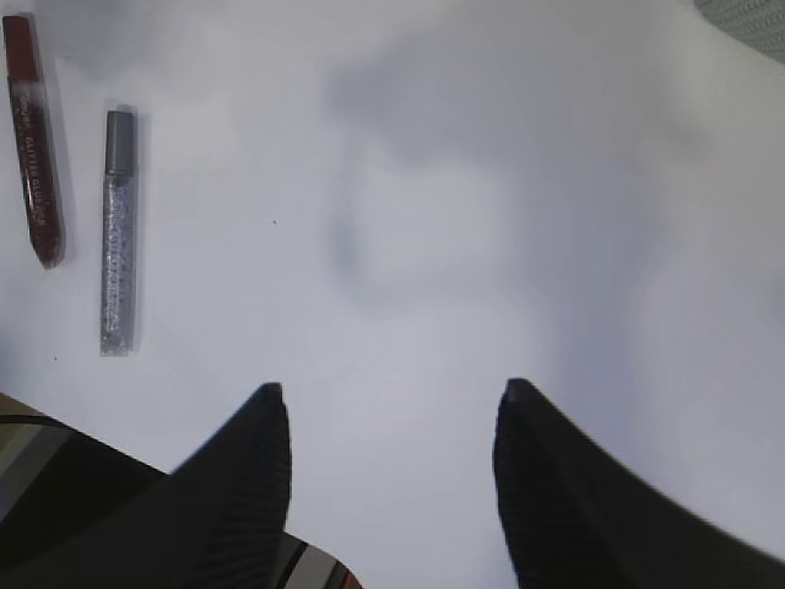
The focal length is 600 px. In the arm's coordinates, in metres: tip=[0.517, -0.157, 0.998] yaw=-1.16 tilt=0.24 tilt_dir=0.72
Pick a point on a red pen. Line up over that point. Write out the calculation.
Red pen: at (26, 86)
Spot straight below the gripper: (410, 243)
Gap right in the picture ≈ -0.197 m
Gap up in the picture ≈ 0.081 m
Picture right, in the arm's axes = (cos(yaw), sin(yaw)) = (cos(-1.16), sin(-1.16)) = (0.399, -0.917)
Picture up, in the arm's axes = (-sin(yaw), cos(yaw)) = (0.917, 0.399)
Move = gap right × picture right + gap up × picture up = -0.197 × (0.399, -0.917) + 0.081 × (0.917, 0.399) = (-0.004, 0.213) m
Goal = tip + move = (0.517, -0.157) + (-0.004, 0.213) = (0.513, 0.056) m
Distance to move = √((-0.004)² + 0.213²) = 0.213 m
Already lined up (within 0.02 m)? 0.213 ≥ 0.02, so no
